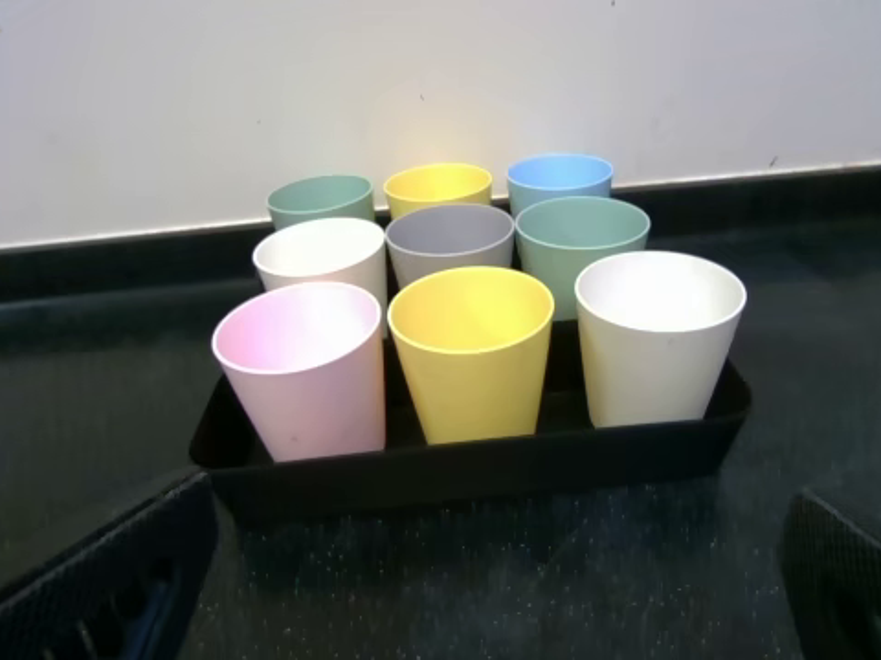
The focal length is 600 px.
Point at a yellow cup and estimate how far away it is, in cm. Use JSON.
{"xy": [472, 312], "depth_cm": 29.7}
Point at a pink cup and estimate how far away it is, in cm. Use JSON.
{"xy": [298, 338], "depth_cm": 28.6}
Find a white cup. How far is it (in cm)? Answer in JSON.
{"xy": [659, 299], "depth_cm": 29.8}
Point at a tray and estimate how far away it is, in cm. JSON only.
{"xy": [575, 457], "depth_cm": 27.2}
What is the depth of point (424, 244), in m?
0.381
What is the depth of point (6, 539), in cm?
28.6
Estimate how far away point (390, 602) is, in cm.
24.4
